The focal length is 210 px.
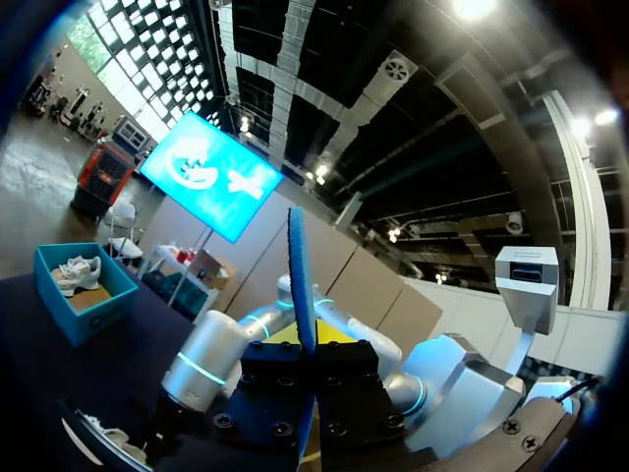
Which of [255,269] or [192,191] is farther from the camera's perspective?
[255,269]

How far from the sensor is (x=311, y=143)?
6462 mm

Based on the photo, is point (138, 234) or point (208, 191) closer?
point (208, 191)

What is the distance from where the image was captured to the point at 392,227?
7.407 meters

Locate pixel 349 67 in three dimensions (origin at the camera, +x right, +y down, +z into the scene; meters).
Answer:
(0.784, -3.712, 3.249)

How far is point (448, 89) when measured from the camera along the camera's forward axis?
2.614 meters

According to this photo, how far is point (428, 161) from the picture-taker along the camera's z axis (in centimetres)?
431.6

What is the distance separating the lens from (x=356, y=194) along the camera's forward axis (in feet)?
23.649

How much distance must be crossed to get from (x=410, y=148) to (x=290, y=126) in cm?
388.7

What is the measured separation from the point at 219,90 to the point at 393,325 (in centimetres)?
836.6

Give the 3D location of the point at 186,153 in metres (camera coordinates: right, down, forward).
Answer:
(-0.973, -0.669, 1.284)

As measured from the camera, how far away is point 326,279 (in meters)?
2.171

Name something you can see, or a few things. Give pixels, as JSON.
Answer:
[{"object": "insole", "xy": [297, 285]}]

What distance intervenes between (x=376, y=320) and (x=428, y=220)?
5.164m

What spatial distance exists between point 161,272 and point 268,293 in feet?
4.124

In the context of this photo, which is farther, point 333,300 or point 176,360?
point 333,300

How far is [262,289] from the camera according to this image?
83.40 inches

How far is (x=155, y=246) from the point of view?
156.1 centimetres
